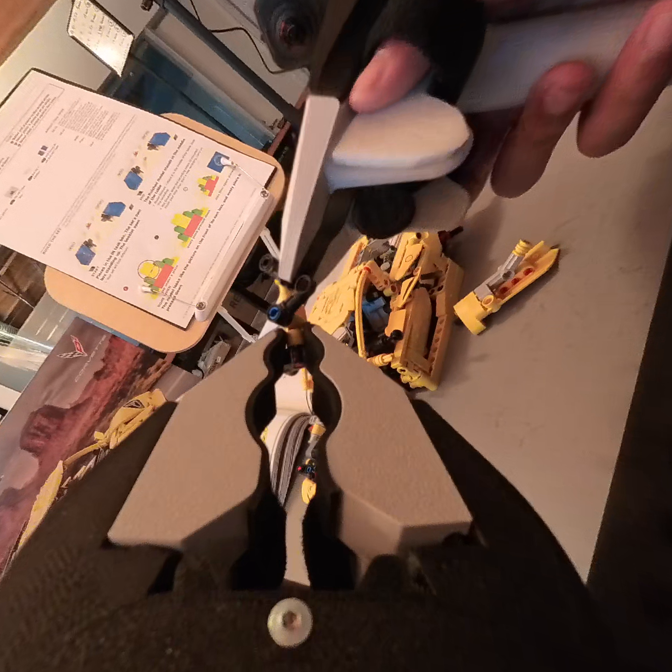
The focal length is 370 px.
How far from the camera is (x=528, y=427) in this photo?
7.29 inches

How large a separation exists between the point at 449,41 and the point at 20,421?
523mm

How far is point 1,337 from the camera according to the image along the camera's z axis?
3635 millimetres

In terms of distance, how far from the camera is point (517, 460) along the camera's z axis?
0.180m

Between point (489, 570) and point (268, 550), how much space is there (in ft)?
0.852

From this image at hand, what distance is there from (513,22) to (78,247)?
1.800ft

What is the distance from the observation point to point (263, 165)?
573mm

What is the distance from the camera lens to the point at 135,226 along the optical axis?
0.517 metres

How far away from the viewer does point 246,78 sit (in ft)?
2.519

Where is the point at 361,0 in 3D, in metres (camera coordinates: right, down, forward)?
(0.007, -0.110, 0.134)

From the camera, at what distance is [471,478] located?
76 mm

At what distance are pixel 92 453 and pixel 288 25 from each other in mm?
465

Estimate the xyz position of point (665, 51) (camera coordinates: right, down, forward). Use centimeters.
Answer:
(9.8, -8.4, 13.1)

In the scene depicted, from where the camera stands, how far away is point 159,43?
390.0cm

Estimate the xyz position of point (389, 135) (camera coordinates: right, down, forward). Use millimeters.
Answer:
(17, -67, 135)

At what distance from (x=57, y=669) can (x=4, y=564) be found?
0.494m

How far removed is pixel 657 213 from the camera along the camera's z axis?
198 millimetres
